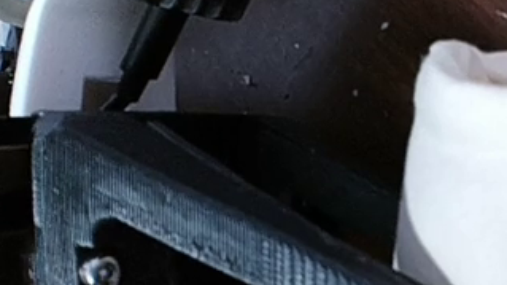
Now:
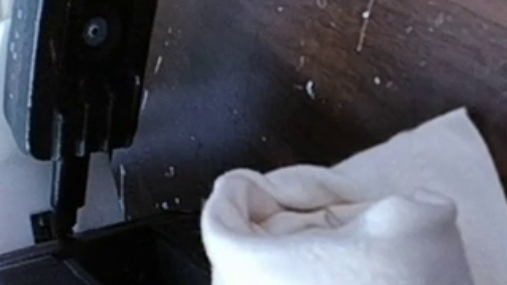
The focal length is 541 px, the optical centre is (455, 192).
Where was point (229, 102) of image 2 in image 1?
[378, 13]
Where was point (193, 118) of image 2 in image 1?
[306, 24]
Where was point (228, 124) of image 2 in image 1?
[368, 37]
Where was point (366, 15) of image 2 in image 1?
out of view
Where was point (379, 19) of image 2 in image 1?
out of view
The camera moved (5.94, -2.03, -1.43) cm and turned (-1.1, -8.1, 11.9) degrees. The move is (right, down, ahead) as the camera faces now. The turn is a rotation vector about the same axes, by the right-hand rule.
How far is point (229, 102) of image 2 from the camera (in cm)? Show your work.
Match in image 1: (378, 13)
Lens distortion: too large to triangulate
Depth by eye ~ 15.7 cm
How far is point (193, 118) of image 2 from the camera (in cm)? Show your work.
Match in image 1: (306, 24)
Lens distortion: too large to triangulate
Depth by eye ~ 17.5 cm
